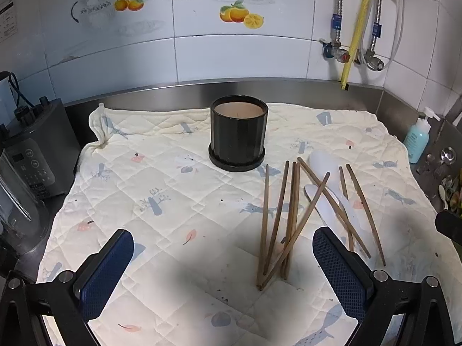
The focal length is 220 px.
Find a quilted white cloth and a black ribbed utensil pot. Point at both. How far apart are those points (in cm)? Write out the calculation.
Quilted white cloth: at (166, 203), depth ≈ 34.5 cm
Black ribbed utensil pot: at (239, 137), depth ≈ 35.9 cm
Difference in the image plane ≈ 16.2 cm
Depth difference = 35.9 - 34.5 = 1.4 cm
Straight-line distance = √(difference in the image plane² + depth difference²) = √(16.2² + 1.4²) = 16.3 cm
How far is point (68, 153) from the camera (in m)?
0.37
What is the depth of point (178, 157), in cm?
43.4
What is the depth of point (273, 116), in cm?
51.7
